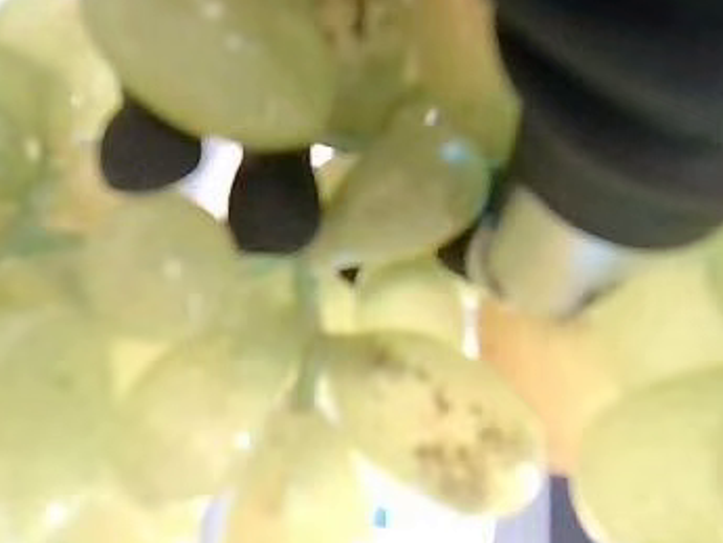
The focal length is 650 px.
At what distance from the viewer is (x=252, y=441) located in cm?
9.8

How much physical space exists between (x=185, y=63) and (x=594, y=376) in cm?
7.2

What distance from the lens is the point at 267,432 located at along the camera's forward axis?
0.101 m

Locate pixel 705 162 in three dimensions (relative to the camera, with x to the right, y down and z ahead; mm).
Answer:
(29, -10, 58)

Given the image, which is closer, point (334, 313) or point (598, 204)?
point (598, 204)

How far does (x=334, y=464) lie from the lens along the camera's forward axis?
0.337ft

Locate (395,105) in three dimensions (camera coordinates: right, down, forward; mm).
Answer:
(4, -23, 90)

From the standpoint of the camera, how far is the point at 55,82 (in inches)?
3.84

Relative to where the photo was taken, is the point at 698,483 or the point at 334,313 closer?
the point at 698,483

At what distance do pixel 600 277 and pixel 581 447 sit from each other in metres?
0.030

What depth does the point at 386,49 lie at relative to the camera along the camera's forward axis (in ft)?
0.276

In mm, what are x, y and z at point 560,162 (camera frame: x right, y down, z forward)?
(20, -11, 66)

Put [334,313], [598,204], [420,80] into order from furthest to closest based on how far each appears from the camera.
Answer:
[334,313] → [420,80] → [598,204]

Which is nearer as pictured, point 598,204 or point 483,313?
point 598,204

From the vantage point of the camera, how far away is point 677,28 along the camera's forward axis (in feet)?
0.162

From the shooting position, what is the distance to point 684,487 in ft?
0.287

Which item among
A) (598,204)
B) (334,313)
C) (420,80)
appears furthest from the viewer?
(334,313)

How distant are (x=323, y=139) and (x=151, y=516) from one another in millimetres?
62

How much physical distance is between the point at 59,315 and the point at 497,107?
65 millimetres

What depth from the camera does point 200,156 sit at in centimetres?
8.7

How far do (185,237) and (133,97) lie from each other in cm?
2.0

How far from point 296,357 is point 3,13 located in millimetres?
72

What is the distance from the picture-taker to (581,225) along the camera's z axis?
7.3 centimetres
